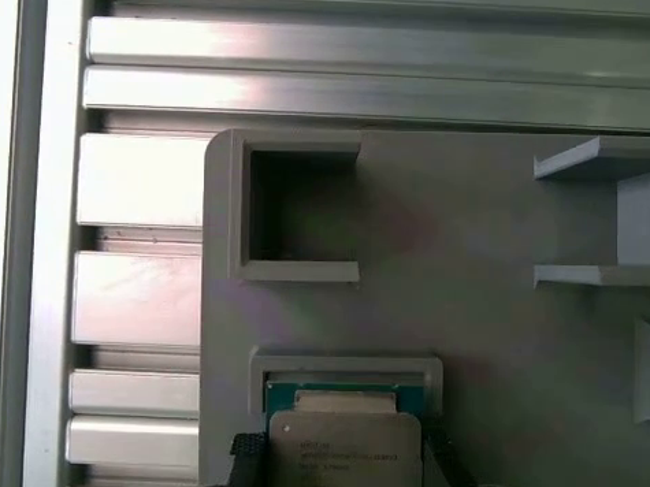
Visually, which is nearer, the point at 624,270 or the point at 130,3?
the point at 624,270

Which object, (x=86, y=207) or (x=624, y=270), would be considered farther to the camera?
(x=86, y=207)

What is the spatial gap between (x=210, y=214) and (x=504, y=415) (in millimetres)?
115

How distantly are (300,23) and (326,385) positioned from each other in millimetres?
120

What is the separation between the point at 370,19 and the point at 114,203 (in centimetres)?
10.7

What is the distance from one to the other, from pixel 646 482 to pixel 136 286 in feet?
0.588

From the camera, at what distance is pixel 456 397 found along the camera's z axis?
0.176m

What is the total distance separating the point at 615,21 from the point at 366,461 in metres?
0.167

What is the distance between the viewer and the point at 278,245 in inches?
6.87

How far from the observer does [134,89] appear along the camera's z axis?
0.599 ft

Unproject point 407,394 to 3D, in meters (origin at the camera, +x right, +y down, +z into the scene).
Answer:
(0.024, 0.045, 0.161)

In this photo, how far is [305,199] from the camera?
175 millimetres

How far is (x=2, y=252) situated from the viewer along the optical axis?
0.179 m

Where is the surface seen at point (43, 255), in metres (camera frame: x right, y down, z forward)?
(-0.095, 0.004, 0.180)

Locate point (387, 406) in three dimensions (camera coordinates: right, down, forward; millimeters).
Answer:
(18, 46, 153)

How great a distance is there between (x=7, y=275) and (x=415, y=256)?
0.136m

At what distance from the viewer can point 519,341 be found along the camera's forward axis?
0.177 m

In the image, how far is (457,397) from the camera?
0.576 ft

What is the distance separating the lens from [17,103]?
7.12 inches

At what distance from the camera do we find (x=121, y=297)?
0.593 feet

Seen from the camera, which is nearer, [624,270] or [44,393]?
[624,270]
